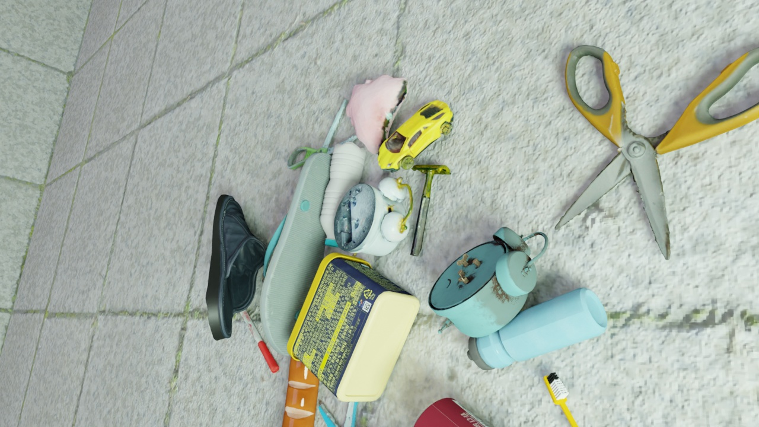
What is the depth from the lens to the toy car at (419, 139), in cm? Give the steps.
Opposite edges: (381, 168), (449, 106)
True span across the line of sight ≈ 10.7 cm
Span in the image = sqrt((449 - 381)^2 + (168 - 106)^2) = 92 px
Focal length ≈ 540 px
Depth = focal length * true span / span in the image = 540 * 10.7 / 92 = 62.8 cm
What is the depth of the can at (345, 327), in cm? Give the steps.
Opposite edges: (376, 270), (326, 387)
True span across the line of sight ≈ 14.3 cm
Span in the image = sqrt((376 - 326)^2 + (387 - 270)^2) = 127 px
Depth = focal length * true span / span in the image = 540 * 14.3 / 127 = 60.8 cm
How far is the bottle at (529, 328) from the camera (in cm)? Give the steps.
Opposite edges: (468, 354), (604, 308)
True span across the line of sight ≈ 12.5 cm
Span in the image = sqrt((604 - 468)^2 + (354 - 308)^2) = 144 px
Depth = focal length * true span / span in the image = 540 * 12.5 / 144 = 46.9 cm
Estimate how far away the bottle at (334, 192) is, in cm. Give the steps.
Opposite edges: (351, 141), (331, 245)
True span across the line of sight ≈ 13.8 cm
Span in the image = sqrt((351 - 331)^2 + (245 - 141)^2) = 106 px
Depth = focal length * true span / span in the image = 540 * 13.8 / 106 = 70.3 cm
